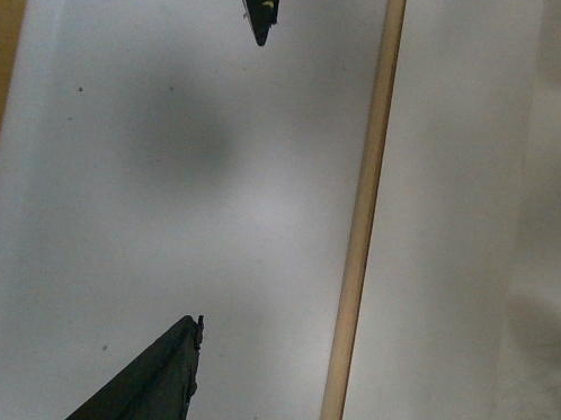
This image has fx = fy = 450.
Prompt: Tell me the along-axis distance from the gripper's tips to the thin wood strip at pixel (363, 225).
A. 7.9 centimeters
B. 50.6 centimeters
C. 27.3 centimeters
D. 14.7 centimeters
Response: D.

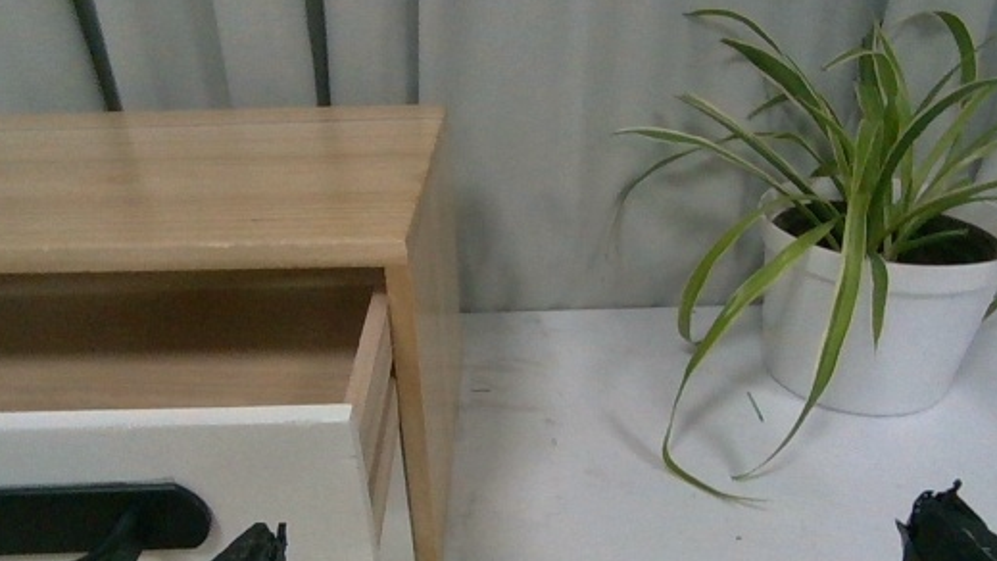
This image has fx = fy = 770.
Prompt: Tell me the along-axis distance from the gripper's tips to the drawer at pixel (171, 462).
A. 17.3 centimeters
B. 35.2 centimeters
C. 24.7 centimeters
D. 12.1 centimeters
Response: D.

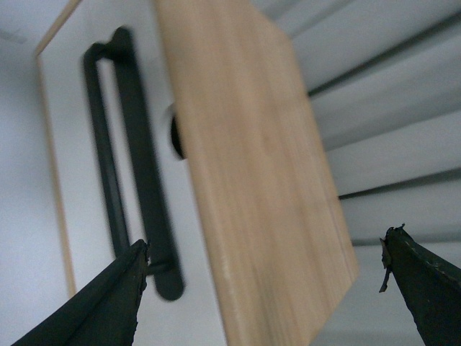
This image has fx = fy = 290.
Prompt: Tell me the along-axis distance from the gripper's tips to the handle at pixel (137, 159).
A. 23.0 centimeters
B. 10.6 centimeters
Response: B.

